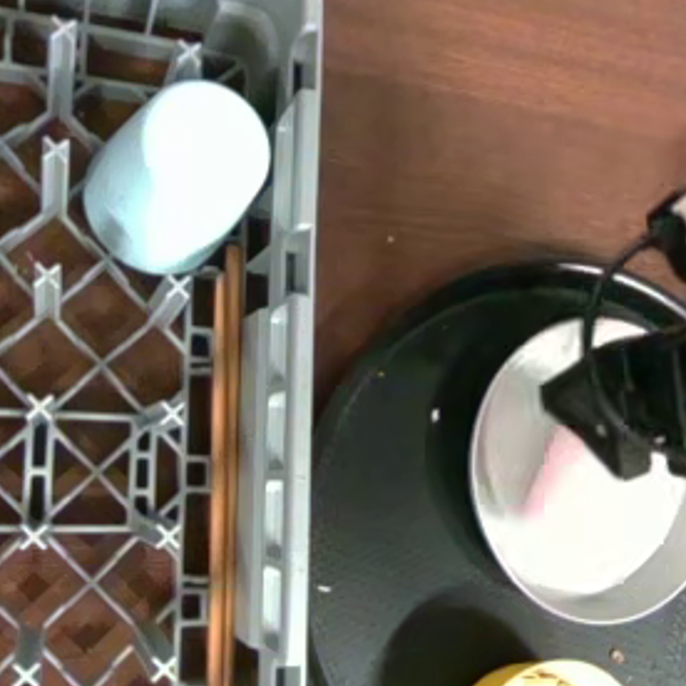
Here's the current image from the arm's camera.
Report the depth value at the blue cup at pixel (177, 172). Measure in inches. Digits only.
13.3
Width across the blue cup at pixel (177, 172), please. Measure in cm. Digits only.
6.4
